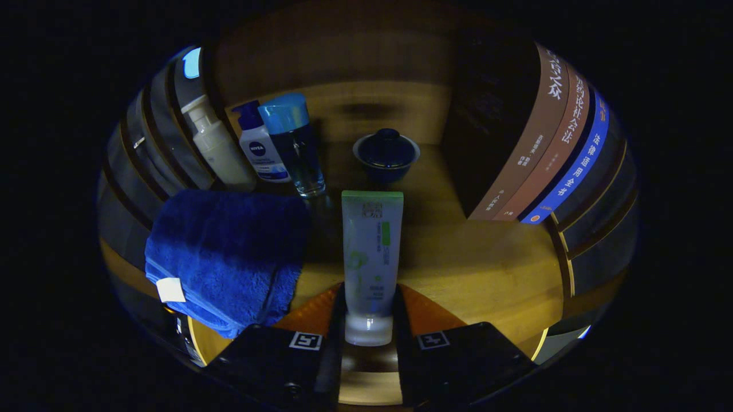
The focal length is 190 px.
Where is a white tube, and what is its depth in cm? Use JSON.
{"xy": [370, 257], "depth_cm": 10.9}
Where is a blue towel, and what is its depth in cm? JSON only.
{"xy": [228, 257], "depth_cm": 10.6}
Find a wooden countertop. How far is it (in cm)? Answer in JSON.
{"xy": [487, 269], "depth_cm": 15.6}
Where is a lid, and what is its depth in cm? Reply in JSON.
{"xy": [386, 154], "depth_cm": 18.0}
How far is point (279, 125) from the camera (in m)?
0.117
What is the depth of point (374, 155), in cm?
18.2
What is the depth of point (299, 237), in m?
0.165
